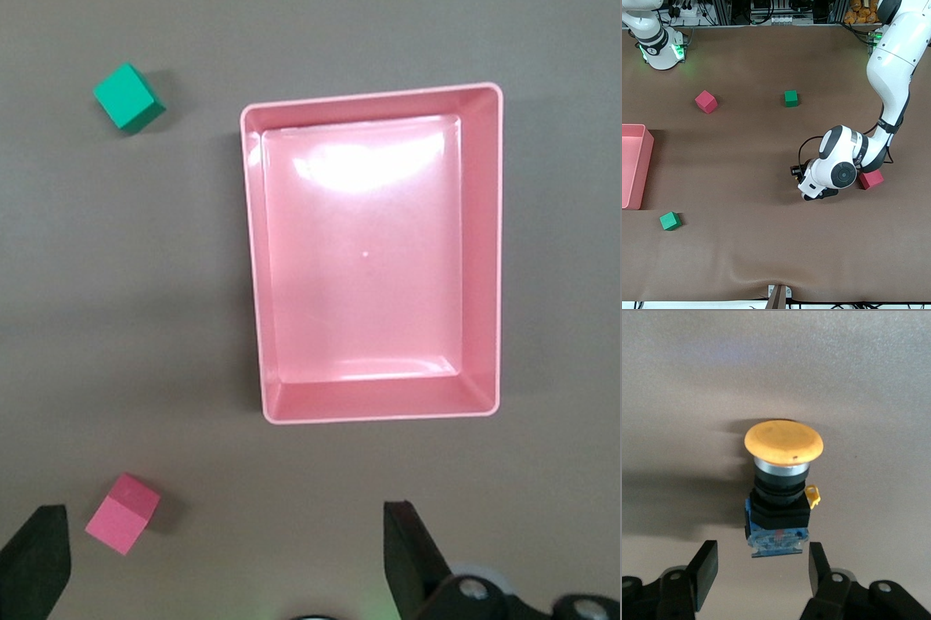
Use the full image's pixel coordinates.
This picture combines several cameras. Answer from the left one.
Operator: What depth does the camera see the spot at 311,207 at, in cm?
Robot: It's 61.7 cm away.
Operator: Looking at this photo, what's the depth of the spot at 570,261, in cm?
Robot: 63.0 cm or so.
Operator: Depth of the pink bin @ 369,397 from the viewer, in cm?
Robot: Roughly 60.8 cm from the viewpoint.
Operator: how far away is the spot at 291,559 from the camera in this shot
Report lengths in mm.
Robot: Its depth is about 708 mm.
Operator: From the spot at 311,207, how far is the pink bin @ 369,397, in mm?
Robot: That's roughly 225 mm.
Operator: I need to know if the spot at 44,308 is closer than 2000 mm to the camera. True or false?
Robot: True.
